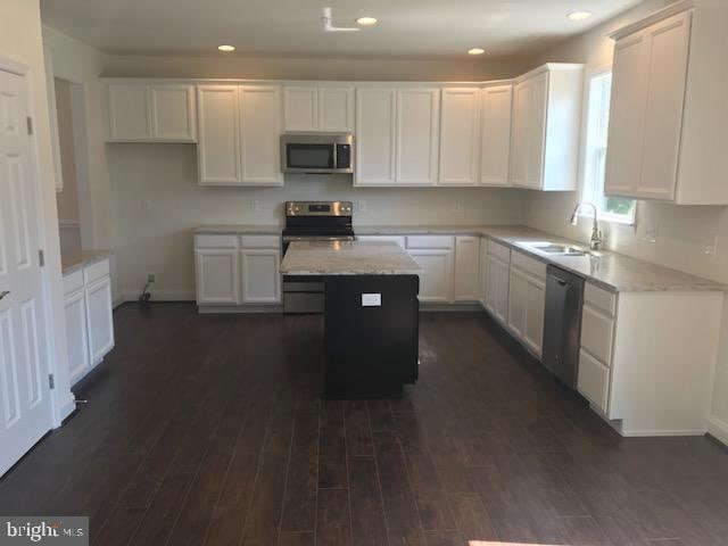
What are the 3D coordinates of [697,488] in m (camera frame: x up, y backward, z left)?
(-1.04, -2.80, -1.62)

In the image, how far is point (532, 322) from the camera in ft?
15.0

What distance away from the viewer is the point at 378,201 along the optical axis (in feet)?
21.6

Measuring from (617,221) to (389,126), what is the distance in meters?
2.62

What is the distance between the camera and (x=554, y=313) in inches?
160

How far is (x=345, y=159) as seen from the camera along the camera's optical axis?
6.07 meters

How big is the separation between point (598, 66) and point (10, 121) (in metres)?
4.19

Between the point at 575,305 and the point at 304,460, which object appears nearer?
the point at 304,460

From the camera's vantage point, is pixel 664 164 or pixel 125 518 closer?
pixel 125 518

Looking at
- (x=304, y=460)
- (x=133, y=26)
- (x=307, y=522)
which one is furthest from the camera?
(x=133, y=26)

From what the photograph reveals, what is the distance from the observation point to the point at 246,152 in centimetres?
605

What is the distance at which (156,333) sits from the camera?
5.38 meters

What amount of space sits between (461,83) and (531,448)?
161 inches

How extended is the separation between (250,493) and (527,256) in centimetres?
297

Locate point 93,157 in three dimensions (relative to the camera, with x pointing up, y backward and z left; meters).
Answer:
(1.17, -5.84, 2.73)

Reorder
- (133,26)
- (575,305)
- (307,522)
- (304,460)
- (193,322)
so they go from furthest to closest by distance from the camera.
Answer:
1. (193,322)
2. (133,26)
3. (575,305)
4. (304,460)
5. (307,522)

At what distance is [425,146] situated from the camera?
6.15 m

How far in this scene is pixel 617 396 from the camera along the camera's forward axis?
10.9ft

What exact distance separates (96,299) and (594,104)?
425 cm

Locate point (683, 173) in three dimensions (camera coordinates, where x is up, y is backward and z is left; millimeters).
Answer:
(548, -3176, -1756)

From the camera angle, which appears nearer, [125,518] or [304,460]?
[125,518]

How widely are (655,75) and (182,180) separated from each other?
4827 millimetres

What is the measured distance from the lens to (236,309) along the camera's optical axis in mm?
6188
